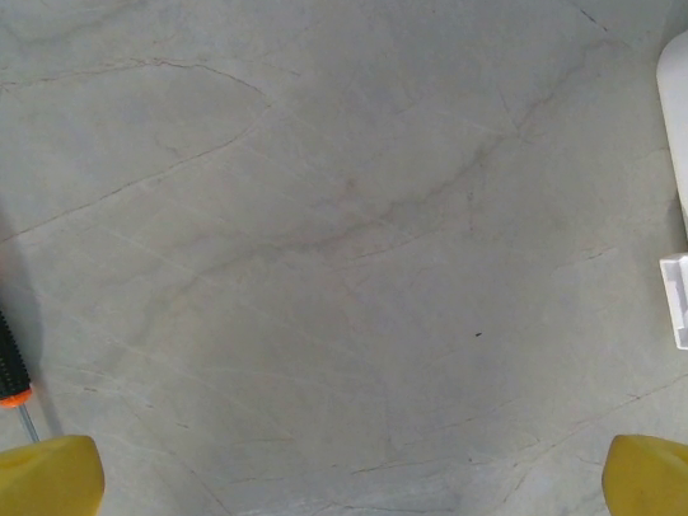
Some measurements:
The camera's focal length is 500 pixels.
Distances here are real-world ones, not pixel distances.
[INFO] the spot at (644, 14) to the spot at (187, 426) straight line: 0.288 m.
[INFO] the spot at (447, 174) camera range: 0.227 m.
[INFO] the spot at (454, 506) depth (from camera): 0.234 m.
